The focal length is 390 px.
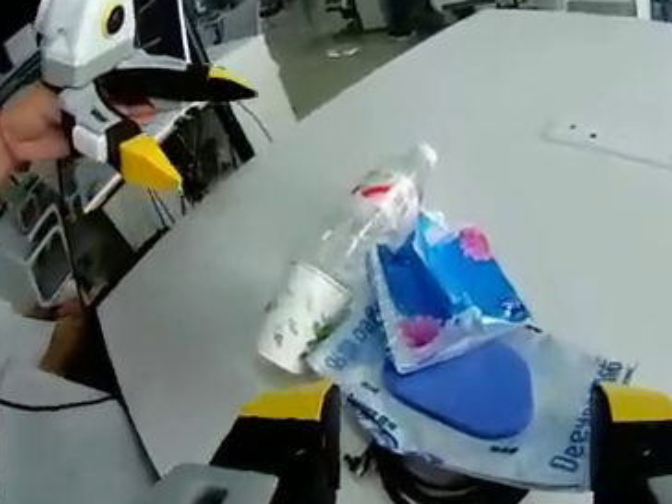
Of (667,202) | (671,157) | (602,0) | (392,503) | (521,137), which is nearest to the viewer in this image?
(392,503)

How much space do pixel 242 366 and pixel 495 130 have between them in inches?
16.22

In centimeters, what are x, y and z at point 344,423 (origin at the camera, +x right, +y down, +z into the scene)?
(-0.1, 13.2, 28.2)

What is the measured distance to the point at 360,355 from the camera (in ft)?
0.95

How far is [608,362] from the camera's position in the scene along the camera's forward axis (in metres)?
0.20

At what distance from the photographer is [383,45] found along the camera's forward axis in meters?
3.29

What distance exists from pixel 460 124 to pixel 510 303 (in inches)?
12.82

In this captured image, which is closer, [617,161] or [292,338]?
[292,338]

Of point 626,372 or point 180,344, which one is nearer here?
point 626,372

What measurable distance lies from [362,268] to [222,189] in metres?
0.38

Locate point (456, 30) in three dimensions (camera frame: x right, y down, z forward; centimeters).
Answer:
(27.1, -55.0, 81.8)

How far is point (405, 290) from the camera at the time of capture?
0.981 feet

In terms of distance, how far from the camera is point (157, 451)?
0.33m

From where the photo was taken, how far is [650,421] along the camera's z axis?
0.06 metres

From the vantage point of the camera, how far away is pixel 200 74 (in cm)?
29.3

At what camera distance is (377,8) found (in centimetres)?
350.5

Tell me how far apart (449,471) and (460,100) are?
0.52 meters

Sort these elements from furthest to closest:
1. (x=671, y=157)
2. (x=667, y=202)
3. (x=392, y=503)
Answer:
(x=671, y=157) > (x=667, y=202) > (x=392, y=503)

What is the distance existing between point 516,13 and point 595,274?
34.10 inches

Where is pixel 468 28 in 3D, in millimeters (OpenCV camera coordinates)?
(295, -551, 802)

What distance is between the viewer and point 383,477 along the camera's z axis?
0.23 meters

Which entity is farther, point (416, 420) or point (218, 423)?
point (218, 423)

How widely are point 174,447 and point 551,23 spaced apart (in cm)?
103.0
